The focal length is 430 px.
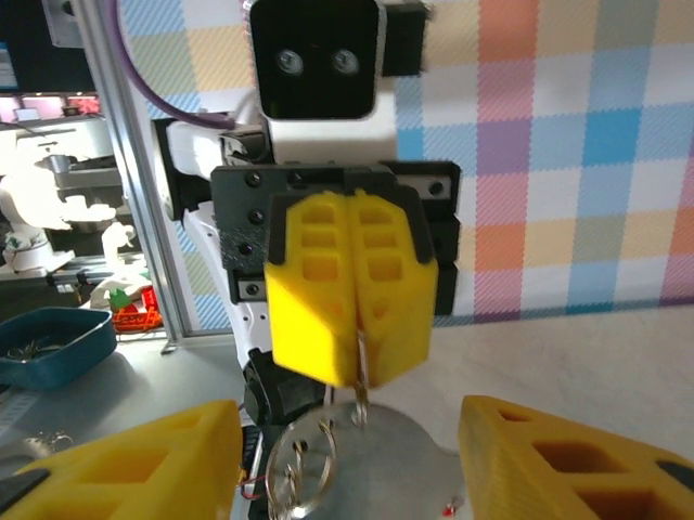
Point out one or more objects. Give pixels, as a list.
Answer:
- keyring [309, 471]

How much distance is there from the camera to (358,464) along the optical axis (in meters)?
0.098

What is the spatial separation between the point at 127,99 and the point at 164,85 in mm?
61

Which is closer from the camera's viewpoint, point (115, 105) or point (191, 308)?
point (115, 105)

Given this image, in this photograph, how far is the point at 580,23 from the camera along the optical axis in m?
0.627

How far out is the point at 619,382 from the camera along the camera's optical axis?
0.575 meters

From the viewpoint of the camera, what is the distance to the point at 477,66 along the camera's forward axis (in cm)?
64.8

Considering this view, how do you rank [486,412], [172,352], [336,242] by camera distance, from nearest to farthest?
[486,412] → [336,242] → [172,352]

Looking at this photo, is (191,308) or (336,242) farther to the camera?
(191,308)

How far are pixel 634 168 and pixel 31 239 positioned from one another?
55.72 inches

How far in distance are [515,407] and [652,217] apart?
2.751 ft

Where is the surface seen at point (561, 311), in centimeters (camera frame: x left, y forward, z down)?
(-41.8, 80.8, 9.5)

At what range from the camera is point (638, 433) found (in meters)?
0.488

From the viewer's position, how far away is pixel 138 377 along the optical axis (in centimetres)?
69.4

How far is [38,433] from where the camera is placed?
588 mm

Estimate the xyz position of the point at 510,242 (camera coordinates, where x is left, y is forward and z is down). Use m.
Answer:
(-0.299, 0.755, -0.035)

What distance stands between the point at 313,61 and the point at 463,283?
0.695 metres

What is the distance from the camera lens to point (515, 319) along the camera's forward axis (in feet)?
2.669
